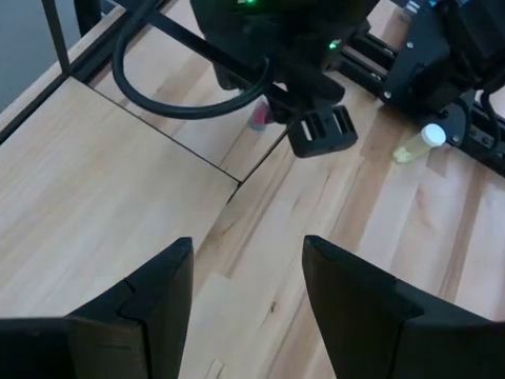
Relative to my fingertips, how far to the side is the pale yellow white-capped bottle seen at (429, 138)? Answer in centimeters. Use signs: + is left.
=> -23.0
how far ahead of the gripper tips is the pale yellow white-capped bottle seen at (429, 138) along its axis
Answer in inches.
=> 11.3
